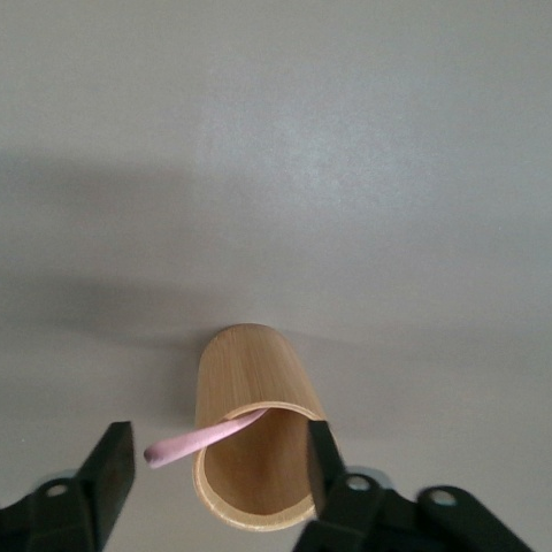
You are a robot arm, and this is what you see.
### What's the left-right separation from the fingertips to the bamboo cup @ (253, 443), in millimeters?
Right 15mm.

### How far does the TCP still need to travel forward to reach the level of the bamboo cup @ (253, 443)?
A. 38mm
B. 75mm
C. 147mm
C. 147mm

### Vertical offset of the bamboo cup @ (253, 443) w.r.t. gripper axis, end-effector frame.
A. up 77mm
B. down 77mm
B. down 77mm

